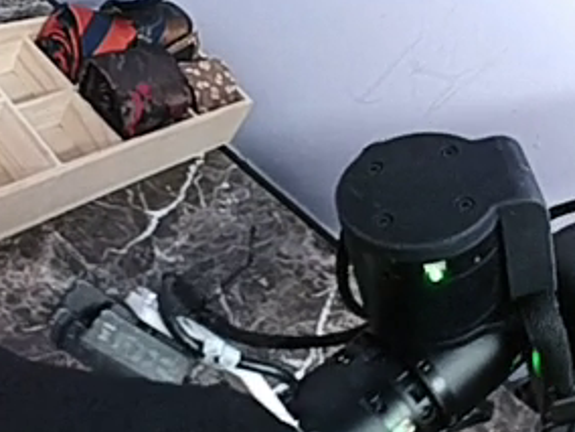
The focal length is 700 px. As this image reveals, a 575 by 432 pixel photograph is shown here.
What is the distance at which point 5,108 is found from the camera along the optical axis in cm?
48.1

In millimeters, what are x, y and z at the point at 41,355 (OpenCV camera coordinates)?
(-158, 91, 423)

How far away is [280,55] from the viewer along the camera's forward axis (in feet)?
2.226

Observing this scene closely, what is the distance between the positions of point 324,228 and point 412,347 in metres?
0.422

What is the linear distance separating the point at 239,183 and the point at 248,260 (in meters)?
0.094

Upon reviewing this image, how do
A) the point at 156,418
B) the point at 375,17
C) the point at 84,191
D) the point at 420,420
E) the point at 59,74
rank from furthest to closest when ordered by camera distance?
the point at 375,17 → the point at 59,74 → the point at 84,191 → the point at 420,420 → the point at 156,418

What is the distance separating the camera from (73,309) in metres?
0.221

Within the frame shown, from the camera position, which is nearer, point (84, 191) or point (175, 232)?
point (84, 191)

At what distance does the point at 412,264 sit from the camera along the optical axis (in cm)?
21.4

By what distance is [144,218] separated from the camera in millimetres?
552

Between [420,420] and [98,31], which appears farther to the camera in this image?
[98,31]

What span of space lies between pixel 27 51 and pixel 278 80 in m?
0.255

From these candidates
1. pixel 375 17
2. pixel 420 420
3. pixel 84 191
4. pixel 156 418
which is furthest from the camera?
pixel 375 17

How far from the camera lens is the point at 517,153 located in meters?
0.236

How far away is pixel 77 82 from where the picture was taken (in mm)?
544

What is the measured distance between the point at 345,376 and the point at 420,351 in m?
0.032

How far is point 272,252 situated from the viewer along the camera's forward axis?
1.967ft

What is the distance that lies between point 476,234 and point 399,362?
0.239 feet

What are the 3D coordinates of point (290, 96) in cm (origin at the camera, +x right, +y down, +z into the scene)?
(0.3, -12.0, 69.2)

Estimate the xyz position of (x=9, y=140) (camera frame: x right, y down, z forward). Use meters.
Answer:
(-0.205, -0.053, 0.482)

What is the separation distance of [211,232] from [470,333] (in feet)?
1.172

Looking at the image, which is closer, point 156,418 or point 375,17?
point 156,418

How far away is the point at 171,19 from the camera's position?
0.612 metres
